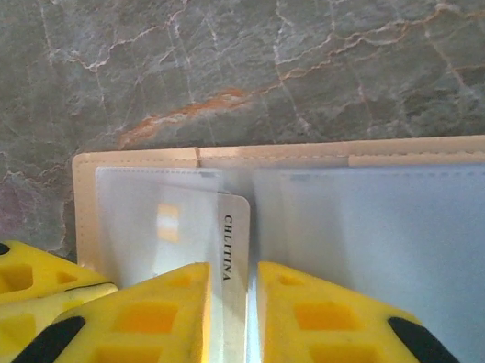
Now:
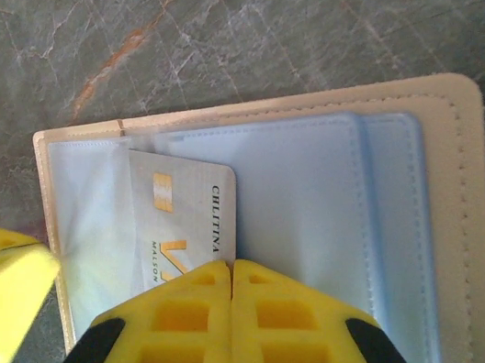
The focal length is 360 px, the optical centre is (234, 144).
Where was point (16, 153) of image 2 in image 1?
[22, 157]
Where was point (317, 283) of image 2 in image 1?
moved
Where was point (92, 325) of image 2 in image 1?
on the gripper
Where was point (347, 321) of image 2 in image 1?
on the gripper
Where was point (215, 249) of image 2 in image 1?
moved
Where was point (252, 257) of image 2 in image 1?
moved
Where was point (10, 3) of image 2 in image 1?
out of view
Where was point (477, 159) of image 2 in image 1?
out of view
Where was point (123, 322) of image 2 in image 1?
on the gripper
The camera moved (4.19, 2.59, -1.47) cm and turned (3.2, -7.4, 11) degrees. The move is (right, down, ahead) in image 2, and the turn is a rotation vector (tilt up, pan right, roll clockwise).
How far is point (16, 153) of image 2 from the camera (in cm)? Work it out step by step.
In image 1: (22, 157)
Lens distortion: small
Corrected for the turn = (22, 157) rotated by (-3.2, 7.4, -11) degrees = (87, 209)
Parallax in x = 87 - 16 = 71 px
Pixels from centre = 87 - 234 = -147 px
Depth = (focal length · move right - pixels from centre · move ahead) / parallax = (360 · 4.19 - (-147) · (-1.47)) / 71 = (1508.4 - 216.09) / 71 = 1292.31 / 71 = 18.2 cm
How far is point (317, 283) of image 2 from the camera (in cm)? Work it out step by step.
In image 1: it moved, so can't triangulate
Depth ≈ 8.0 cm
